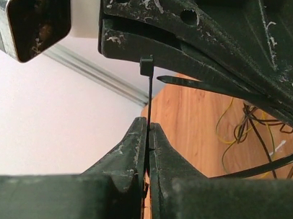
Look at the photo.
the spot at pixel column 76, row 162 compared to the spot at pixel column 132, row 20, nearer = The spot at pixel column 132, row 20
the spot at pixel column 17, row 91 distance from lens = 27.4 in
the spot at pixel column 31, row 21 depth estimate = 5.3 in
